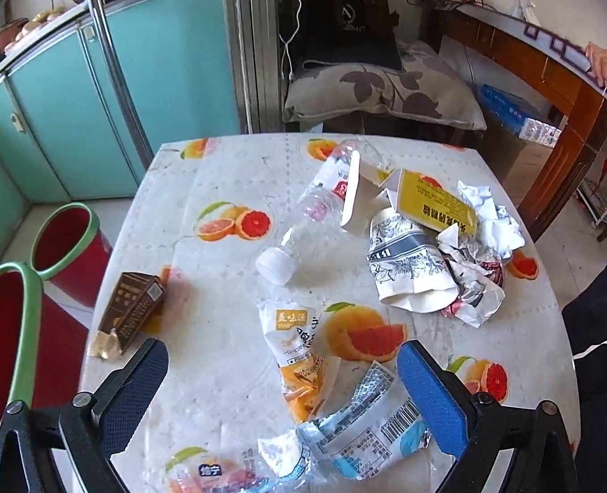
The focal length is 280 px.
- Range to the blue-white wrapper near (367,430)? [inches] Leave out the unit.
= 5.9
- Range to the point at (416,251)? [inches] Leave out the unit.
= 8.5
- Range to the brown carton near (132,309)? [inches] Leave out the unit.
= 7.7
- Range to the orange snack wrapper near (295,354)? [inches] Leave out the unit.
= 6.5
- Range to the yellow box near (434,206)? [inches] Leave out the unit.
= 8.9
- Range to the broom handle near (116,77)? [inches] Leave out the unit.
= 15.6
